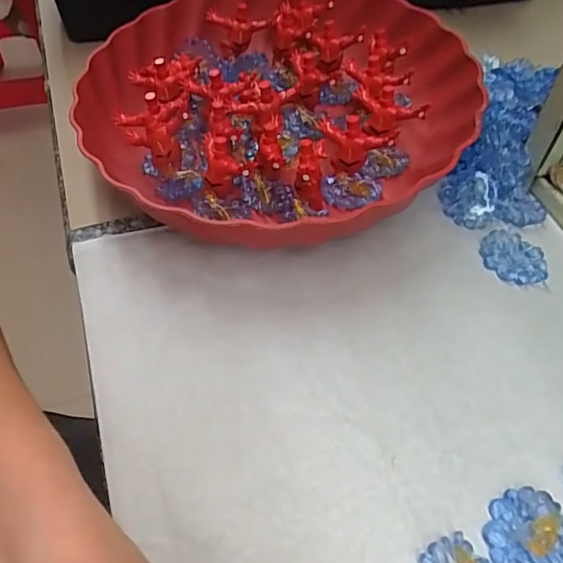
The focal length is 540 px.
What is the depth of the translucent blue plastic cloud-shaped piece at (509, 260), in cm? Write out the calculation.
Edges: (482, 238), (545, 281)
True size: about 4.2 cm
Apparent size = sqrt((545 - 482)^2 + (281 - 238)^2) = 76 px
Distance from the camera = focal length * true size / apparent size = 540 * 4.2 / 76 = 29.8 cm
